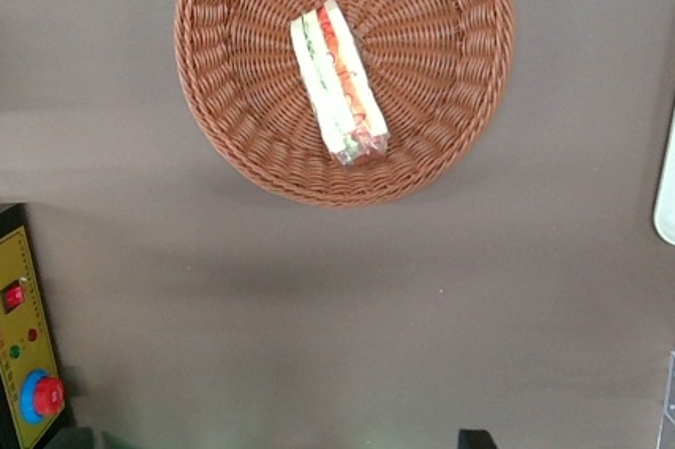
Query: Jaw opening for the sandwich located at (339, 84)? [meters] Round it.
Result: 0.05
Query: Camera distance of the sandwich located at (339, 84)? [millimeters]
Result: 502
